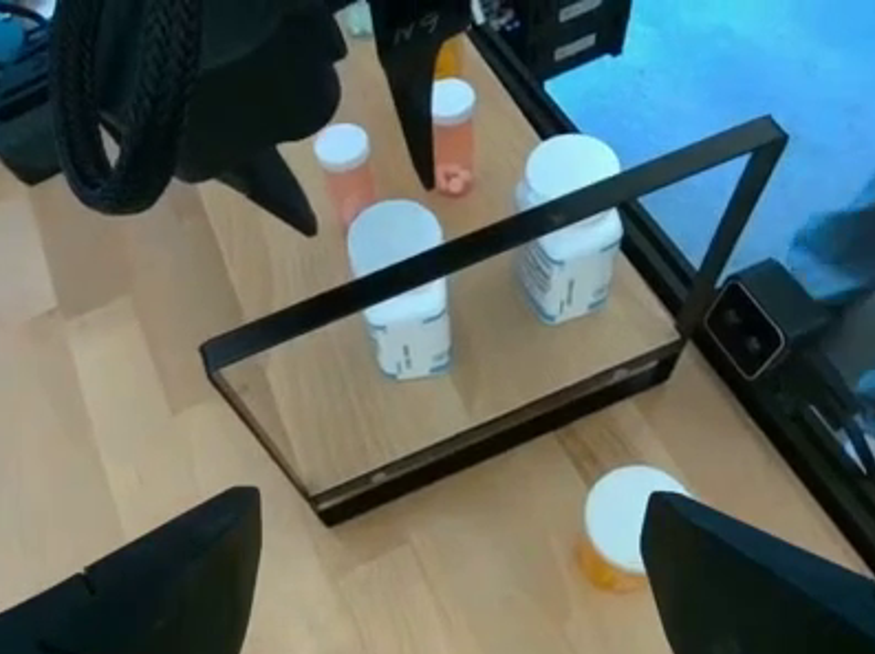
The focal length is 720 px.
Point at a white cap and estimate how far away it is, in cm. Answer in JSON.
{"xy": [342, 142], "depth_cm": 35.0}
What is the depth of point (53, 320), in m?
0.462
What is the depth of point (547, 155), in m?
0.302
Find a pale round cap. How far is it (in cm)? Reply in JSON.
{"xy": [616, 505], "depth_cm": 29.8}
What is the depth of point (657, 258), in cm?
41.2
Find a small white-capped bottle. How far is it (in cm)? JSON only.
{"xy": [567, 260], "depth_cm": 31.3}
